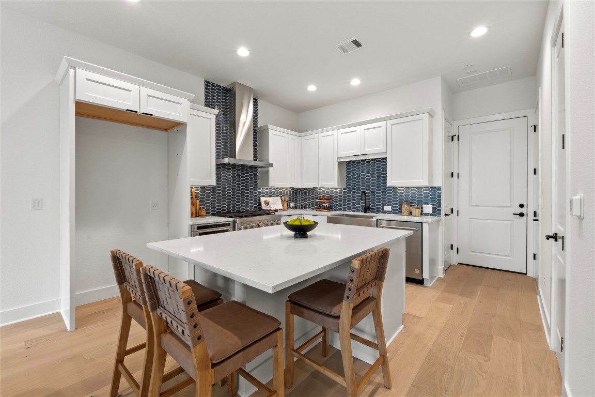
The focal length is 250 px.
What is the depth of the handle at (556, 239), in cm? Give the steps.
Edges: (545, 235), (564, 249)
True size ≈ 17.7 cm
Size in pixels = √((564 − 545)² + (249 − 235)²) = 24 px
Depth = focal length × true size ÷ size in pixels = 250 × 17.7 ÷ 24 = 184.4 cm
